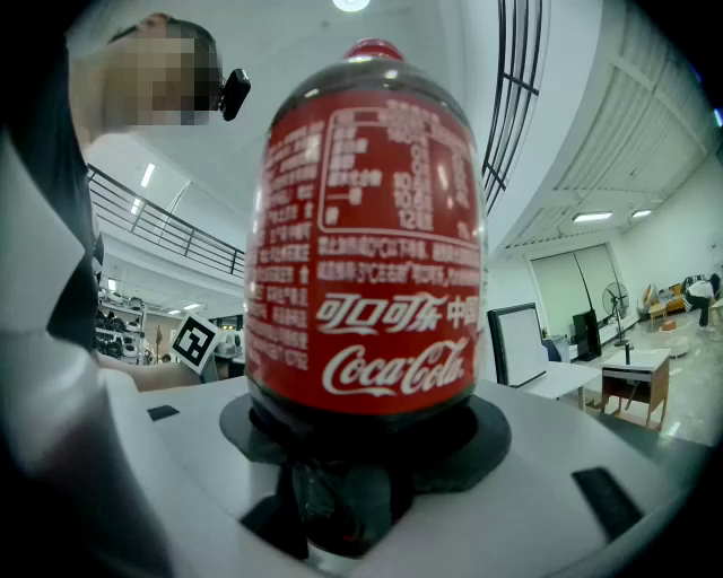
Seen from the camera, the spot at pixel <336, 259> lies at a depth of 0.067 metres.
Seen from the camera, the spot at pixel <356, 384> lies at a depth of 0.065 metres.
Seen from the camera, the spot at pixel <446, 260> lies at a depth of 0.073 metres.
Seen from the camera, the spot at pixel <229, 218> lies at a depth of 4.101 metres.
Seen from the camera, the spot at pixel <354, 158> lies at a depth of 0.066 metres.
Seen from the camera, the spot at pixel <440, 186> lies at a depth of 0.072 metres.
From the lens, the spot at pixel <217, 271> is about 3.487 metres away.
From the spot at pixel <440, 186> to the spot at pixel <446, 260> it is 0.037 metres.
